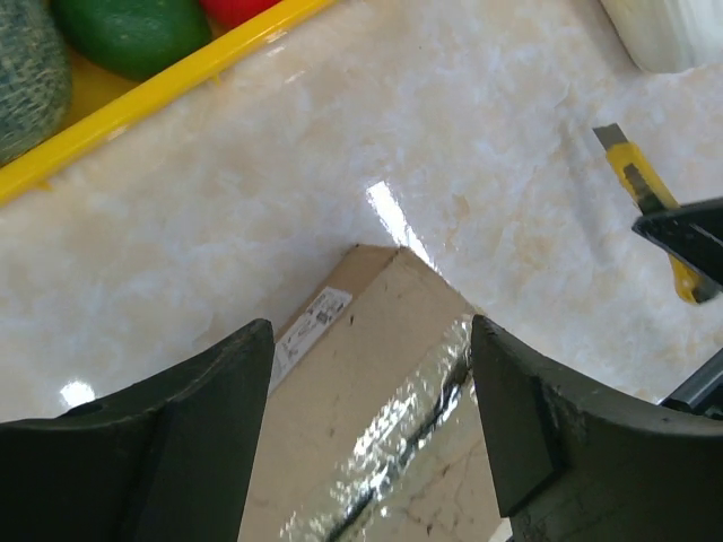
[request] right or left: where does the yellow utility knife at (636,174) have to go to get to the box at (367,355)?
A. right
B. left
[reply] B
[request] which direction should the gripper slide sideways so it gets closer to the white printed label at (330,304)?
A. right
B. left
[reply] B
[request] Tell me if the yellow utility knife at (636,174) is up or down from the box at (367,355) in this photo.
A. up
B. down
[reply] A
